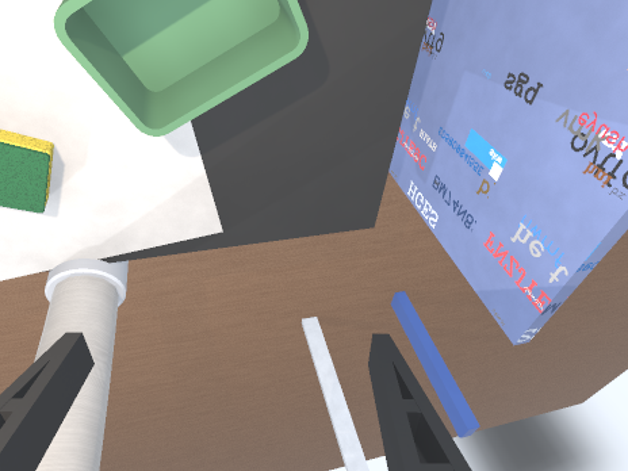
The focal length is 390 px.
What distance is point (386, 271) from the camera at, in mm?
1941 millimetres.

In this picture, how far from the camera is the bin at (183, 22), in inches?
12.8 inches.

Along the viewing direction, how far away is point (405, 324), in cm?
201.2 centimetres.

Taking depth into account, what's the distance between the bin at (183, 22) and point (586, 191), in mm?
369 millimetres.

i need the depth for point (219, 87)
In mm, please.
308 millimetres.

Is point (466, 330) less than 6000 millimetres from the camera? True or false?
True.

